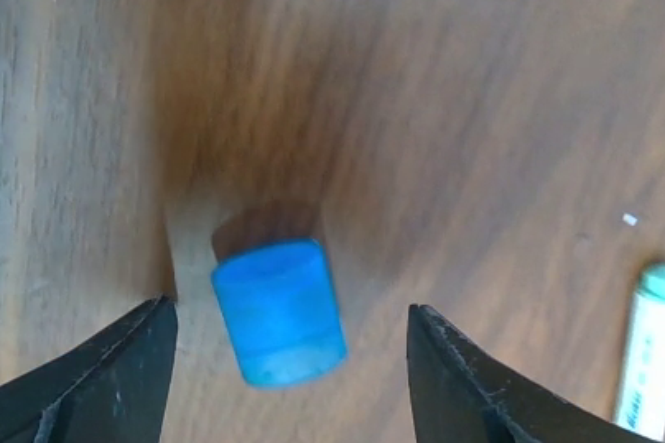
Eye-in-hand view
The camera sees the marker seen at (x=662, y=307) at a depth of 17 centimeters.
The lateral correction needed for the marker seen at (x=662, y=307) is to the right.
